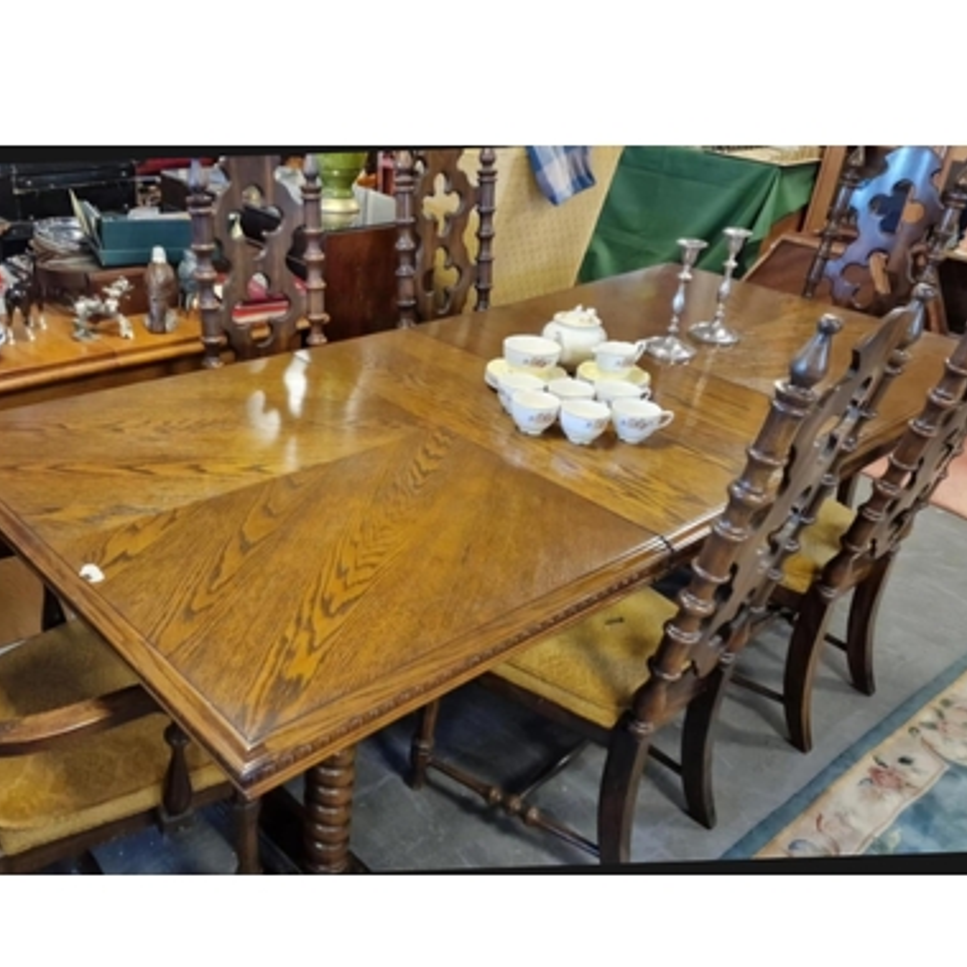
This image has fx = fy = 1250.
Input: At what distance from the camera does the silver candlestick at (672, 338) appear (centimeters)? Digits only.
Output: 241.8
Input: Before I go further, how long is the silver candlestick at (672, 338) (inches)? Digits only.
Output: 9.4
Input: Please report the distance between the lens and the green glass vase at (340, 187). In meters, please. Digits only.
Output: 2.742
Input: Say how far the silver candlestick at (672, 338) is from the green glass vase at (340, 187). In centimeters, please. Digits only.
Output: 81.6
